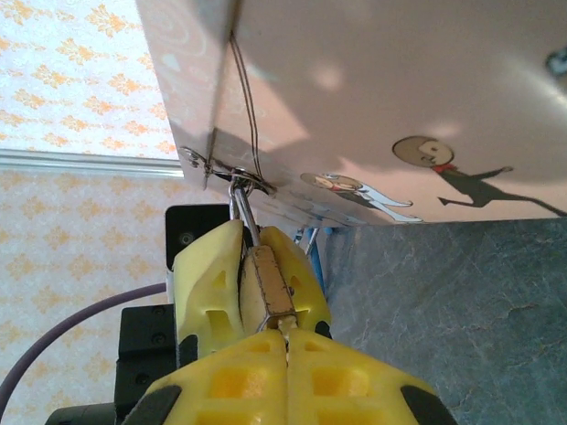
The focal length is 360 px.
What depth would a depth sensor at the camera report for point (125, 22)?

about 21.3 inches

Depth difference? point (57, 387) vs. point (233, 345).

about 25.6 inches

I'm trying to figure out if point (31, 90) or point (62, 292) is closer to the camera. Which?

point (31, 90)

